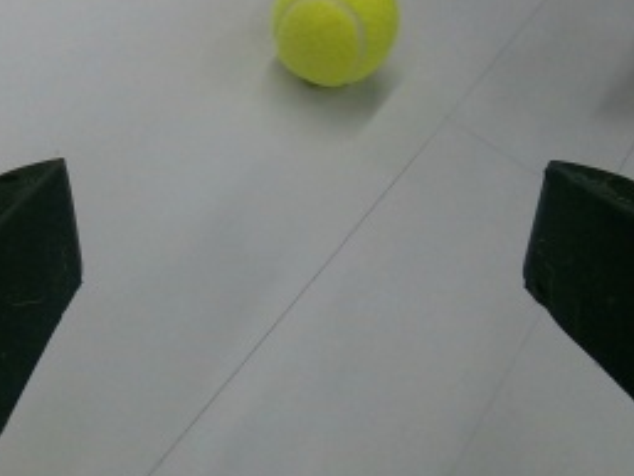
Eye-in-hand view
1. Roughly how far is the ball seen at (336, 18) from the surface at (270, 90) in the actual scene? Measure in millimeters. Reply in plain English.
The distance separating the ball seen at (336, 18) and the surface at (270, 90) is roughly 61 mm.
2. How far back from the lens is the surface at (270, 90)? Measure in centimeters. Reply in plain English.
Seen from the camera, the surface at (270, 90) lies at a depth of 30 cm.
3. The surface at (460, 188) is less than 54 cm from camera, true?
yes
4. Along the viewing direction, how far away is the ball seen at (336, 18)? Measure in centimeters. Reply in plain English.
The estimated depth of the ball seen at (336, 18) from the camera is 26 cm.
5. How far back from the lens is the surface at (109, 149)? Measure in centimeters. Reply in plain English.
The camera is separated from the surface at (109, 149) by 26 cm.
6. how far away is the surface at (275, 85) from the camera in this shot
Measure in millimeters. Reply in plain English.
Along the camera's viewing axis, the surface at (275, 85) is 303 mm out.
